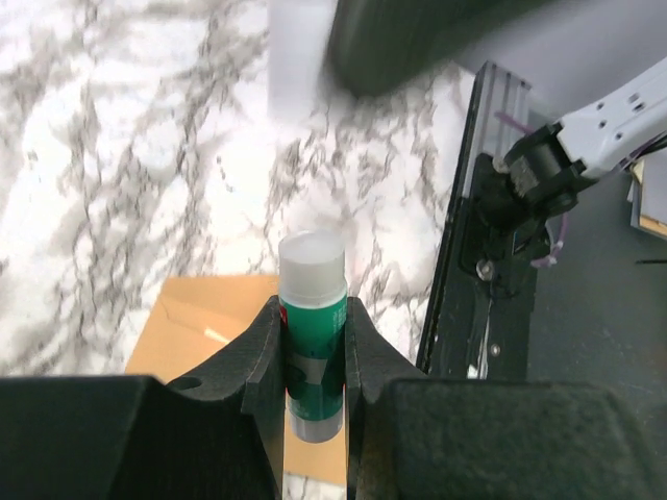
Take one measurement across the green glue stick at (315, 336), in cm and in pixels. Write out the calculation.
True span ≈ 1.5 cm
Endpoints: (282, 336), (341, 336)
Apparent span = 341 − 282 = 59 px
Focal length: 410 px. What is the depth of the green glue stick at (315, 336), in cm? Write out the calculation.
Distance = focal length × true span ÷ apparent span = 410 × 1.5 ÷ 59 = 10.4 cm
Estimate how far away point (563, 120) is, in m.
0.41
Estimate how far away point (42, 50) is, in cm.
41.4
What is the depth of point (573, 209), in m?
0.61
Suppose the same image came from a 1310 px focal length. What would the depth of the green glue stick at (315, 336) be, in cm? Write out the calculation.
Distance = focal length × true span ÷ apparent span = 1310 × 1.5 ÷ 59 = 33.3 cm
